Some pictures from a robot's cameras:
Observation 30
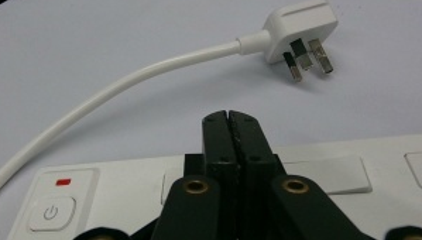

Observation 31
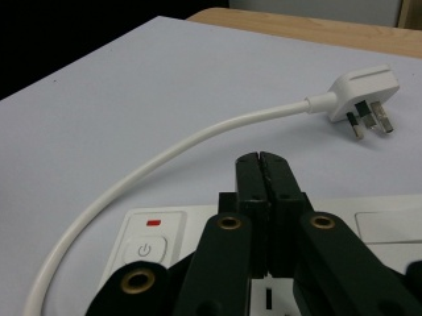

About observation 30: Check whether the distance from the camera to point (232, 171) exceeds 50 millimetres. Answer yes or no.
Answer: yes
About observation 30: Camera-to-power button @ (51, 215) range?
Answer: approximately 115 millimetres
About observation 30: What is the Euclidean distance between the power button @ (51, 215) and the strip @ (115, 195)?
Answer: approximately 25 millimetres
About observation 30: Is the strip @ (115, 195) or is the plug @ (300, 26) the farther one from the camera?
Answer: the plug
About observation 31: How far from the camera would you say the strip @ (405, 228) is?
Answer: approximately 101 millimetres
